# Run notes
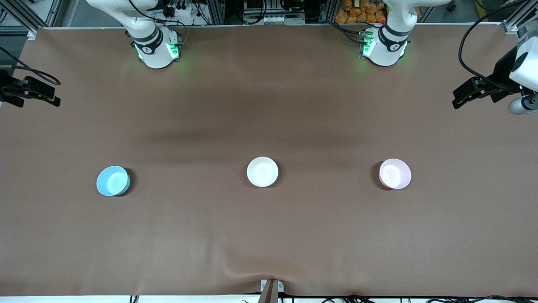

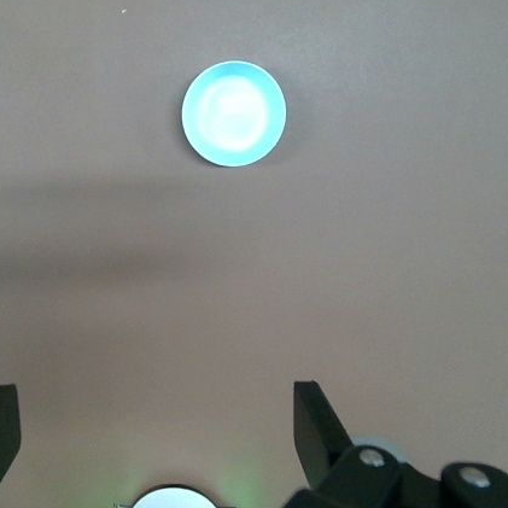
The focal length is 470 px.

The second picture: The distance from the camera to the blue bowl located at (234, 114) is 57cm.
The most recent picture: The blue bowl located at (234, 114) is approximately 12cm in width.
